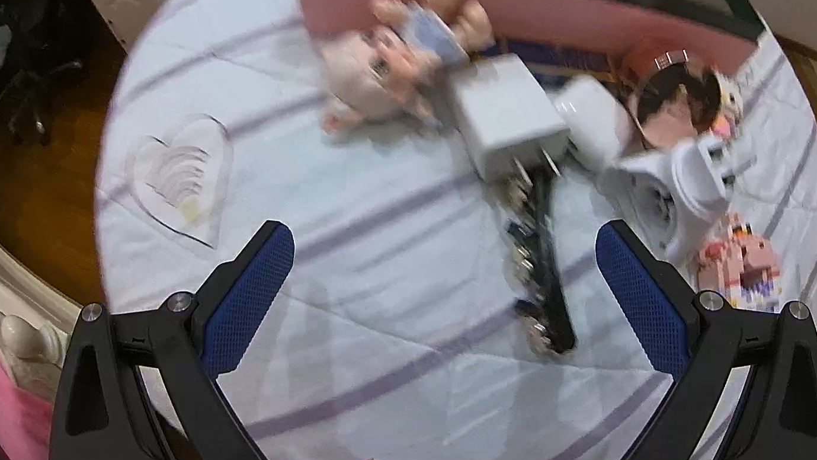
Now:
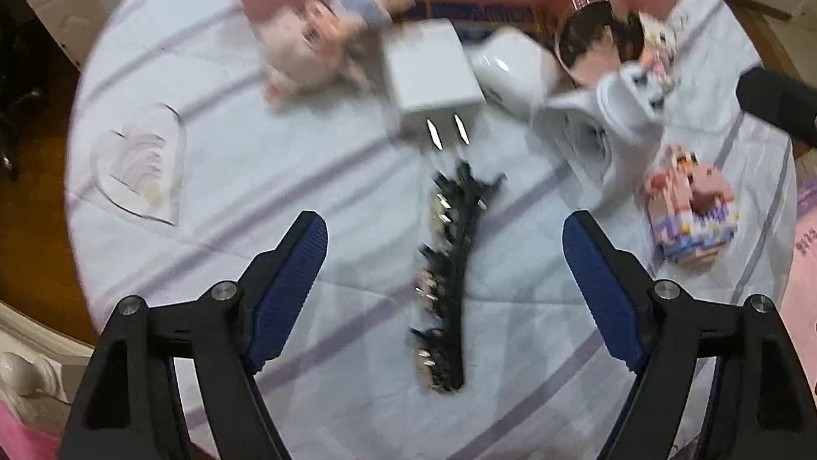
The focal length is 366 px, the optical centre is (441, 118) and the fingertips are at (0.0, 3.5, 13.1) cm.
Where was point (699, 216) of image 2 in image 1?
[746, 289]
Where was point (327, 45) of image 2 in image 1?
[396, 80]
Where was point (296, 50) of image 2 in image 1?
[361, 80]
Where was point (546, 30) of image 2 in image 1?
[620, 80]
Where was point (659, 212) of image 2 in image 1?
[709, 282]
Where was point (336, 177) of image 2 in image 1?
[393, 220]
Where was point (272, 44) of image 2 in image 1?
[335, 70]
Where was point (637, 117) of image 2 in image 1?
[709, 193]
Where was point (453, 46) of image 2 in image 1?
[531, 86]
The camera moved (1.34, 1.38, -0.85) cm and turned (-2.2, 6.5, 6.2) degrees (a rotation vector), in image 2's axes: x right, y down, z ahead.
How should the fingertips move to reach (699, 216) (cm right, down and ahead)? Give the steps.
In image 1: (746, 289)
Lens distortion: too large to triangulate
Estimated depth ≈ 14.0 cm
Right of the camera ≈ 12.5 cm
Down from the camera ≈ 4.7 cm
Offset = (right, down, depth) − fingertips = (12.5, 4.7, 14.0) − (0.0, 3.5, 13.1) = (12.5, 1.2, 0.9) cm
Between the fingers? no
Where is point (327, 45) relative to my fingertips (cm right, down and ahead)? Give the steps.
In image 1: (396, 80)
Lens distortion: too large to triangulate
Estimated depth ≈ 15.5 cm
Right of the camera ≈ -5.1 cm
Down from the camera ≈ -3.2 cm
Offset = (right, down, depth) − fingertips = (-5.1, -3.2, 15.5) − (0.0, 3.5, 13.1) = (-5.1, -6.7, 2.4) cm
Between the fingers? no
